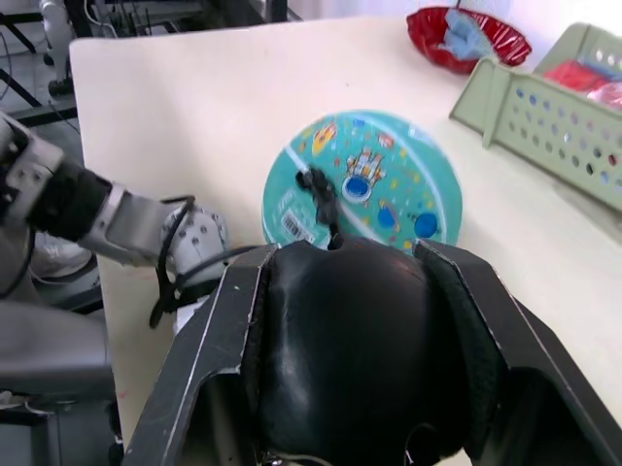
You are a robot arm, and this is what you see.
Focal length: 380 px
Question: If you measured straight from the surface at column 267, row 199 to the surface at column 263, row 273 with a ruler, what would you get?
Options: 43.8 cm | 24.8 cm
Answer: 24.8 cm

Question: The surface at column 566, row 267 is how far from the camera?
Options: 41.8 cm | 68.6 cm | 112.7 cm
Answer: 41.8 cm

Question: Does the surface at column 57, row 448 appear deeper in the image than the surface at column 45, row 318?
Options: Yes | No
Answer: Yes

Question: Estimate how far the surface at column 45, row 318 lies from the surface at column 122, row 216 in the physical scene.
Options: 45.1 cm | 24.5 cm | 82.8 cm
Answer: 24.5 cm

